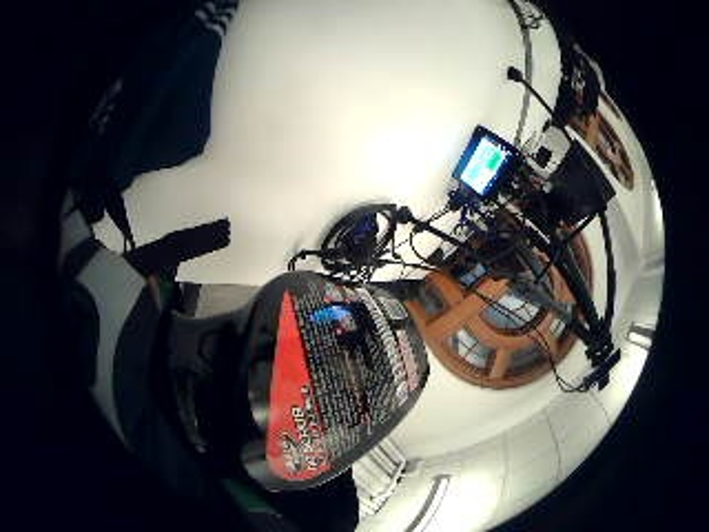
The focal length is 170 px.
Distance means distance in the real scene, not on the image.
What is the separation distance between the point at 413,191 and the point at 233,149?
0.278 meters

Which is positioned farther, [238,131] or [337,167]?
[337,167]

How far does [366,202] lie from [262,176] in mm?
149

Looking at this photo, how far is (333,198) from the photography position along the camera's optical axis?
20.5 cm

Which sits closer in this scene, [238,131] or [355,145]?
[238,131]

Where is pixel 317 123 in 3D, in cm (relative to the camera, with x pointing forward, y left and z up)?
(12.6, 3.9, 12.4)

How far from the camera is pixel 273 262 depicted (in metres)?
0.225

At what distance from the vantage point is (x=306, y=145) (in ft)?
0.451

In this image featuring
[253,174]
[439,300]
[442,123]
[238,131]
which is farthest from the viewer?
[439,300]

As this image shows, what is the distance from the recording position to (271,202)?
0.531 ft

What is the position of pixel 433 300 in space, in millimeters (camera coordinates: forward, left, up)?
(1719, -807, -487)

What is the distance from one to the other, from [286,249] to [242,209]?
0.288 ft

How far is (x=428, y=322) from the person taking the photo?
1688mm

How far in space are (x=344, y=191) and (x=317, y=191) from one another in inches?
1.46

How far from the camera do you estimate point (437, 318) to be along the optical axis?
1641 mm

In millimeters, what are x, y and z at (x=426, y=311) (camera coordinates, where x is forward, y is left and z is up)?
(1733, -741, -615)

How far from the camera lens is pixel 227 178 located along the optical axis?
0.116m

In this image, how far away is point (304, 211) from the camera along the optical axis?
0.642ft

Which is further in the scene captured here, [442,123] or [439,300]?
[439,300]

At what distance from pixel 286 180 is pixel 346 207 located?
0.308ft

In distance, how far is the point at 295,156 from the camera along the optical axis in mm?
140

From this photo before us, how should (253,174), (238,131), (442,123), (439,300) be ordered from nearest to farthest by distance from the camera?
(238,131), (253,174), (442,123), (439,300)
